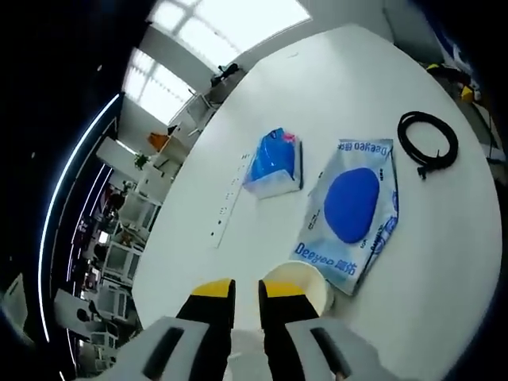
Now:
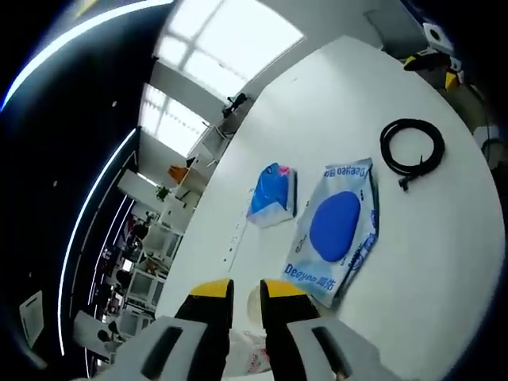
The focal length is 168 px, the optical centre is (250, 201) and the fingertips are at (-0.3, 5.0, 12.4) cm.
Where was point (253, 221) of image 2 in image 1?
[250, 190]
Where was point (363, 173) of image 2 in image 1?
[384, 152]
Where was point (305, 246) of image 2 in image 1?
[318, 223]
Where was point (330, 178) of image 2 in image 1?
[346, 151]
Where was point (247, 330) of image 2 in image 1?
[247, 323]
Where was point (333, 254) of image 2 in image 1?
[352, 235]
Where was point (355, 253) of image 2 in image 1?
[376, 235]
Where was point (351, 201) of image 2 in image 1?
[370, 179]
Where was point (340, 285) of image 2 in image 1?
[362, 270]
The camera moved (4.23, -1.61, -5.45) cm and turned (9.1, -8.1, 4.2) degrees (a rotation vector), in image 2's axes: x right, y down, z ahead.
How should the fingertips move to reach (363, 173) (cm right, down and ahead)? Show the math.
Same point in image 1: (384, 152)
Lens distortion: too large to triangulate
Depth ≈ 21.8 cm
Right of the camera ≈ 17.6 cm
Down from the camera ≈ -4.3 cm
Offset = (right, down, depth) - fingertips = (17.6, -4.3, 21.8) - (-0.3, 5.0, 12.4) = (17.9, -9.3, 9.4) cm
If I closed now, would that point be between the fingertips? no
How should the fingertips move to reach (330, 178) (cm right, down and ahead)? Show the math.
Same point in image 1: (346, 151)
Lens distortion: too large to triangulate
Depth ≈ 27.8 cm
Right of the camera ≈ 14.4 cm
Down from the camera ≈ -4.2 cm
Offset = (right, down, depth) - fingertips = (14.4, -4.2, 27.8) - (-0.3, 5.0, 12.4) = (14.7, -9.2, 15.4) cm
If I closed now, would that point be between the fingertips? no
